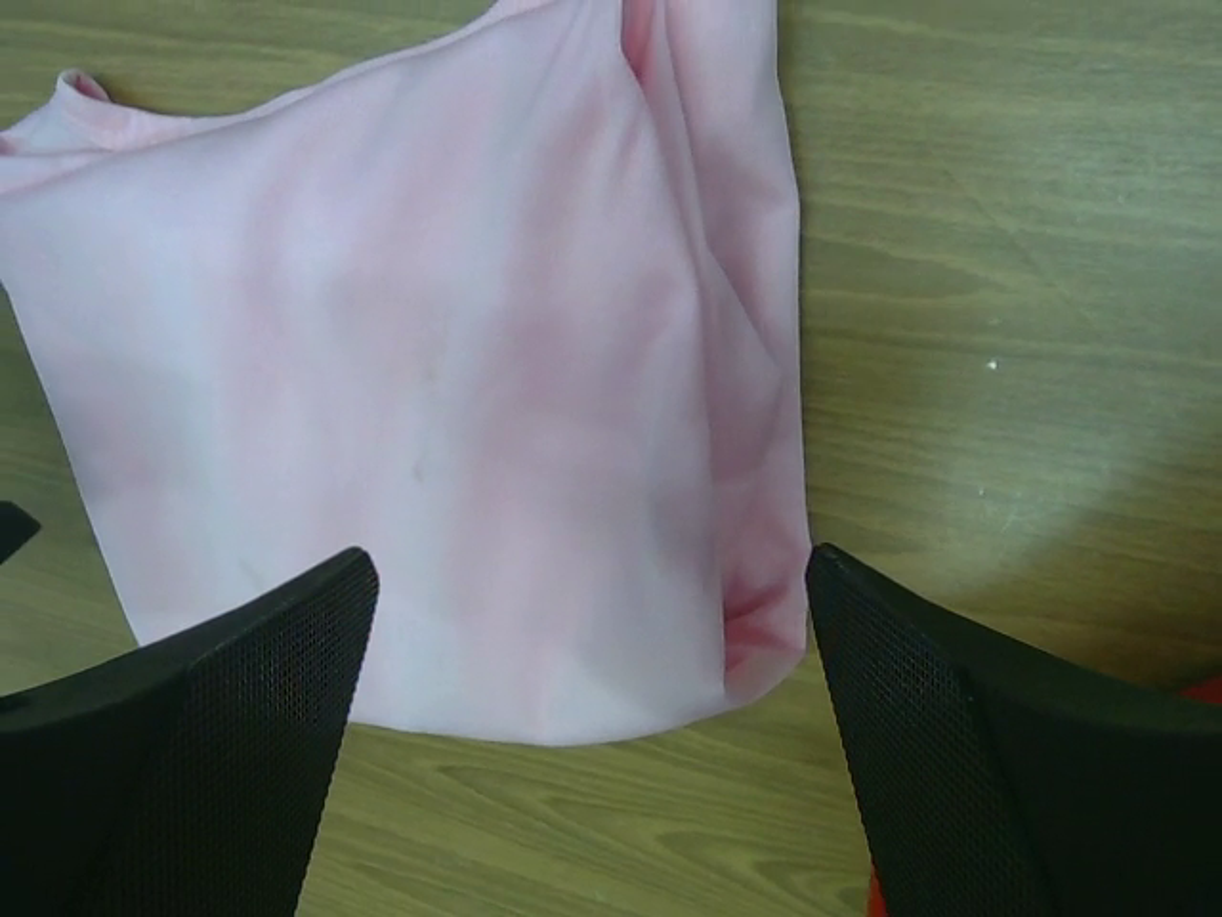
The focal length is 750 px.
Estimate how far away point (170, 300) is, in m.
0.225
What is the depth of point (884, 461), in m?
0.203
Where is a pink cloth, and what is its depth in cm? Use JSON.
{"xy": [447, 310], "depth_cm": 19.6}
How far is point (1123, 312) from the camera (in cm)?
17.4
